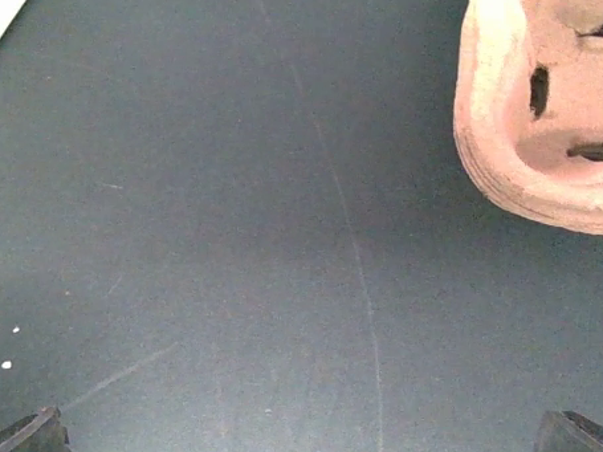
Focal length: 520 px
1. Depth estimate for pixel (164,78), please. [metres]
Its depth is about 0.252 m.
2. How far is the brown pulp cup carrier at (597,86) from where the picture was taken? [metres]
The camera is 0.197 m from the brown pulp cup carrier at (597,86).
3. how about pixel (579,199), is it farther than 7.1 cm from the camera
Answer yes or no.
Yes.
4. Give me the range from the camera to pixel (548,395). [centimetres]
That's 20.4 cm.
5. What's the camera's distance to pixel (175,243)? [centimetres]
I'd say 23.8 cm.
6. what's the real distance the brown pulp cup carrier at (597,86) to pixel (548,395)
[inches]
Roughly 4.7 in in a straight line.
